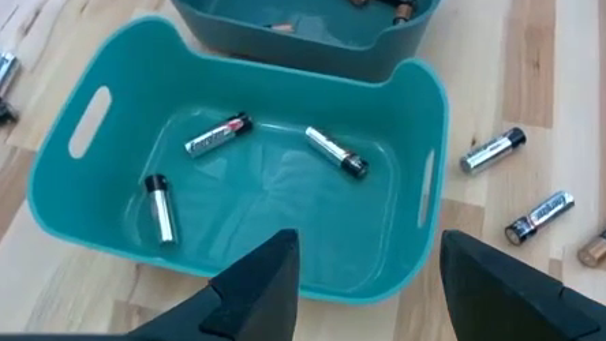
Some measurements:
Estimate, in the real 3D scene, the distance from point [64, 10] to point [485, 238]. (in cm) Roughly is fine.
39 cm
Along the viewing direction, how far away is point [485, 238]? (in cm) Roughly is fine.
28 cm
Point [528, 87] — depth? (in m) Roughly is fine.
0.33 m
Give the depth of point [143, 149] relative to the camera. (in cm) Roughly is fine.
31 cm
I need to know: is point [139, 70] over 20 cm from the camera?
yes
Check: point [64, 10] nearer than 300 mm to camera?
no
